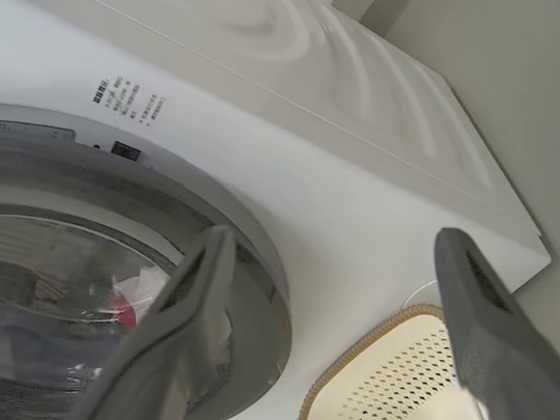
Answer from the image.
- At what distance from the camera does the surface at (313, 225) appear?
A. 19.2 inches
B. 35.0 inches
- A
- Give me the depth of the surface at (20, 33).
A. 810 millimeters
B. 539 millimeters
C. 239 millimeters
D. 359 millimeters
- D
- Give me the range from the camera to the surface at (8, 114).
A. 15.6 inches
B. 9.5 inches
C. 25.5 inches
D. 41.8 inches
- A
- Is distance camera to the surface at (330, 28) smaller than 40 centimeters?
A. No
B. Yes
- A
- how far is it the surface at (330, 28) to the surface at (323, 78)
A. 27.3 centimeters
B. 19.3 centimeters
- B
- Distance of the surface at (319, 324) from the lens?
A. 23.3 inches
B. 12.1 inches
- A
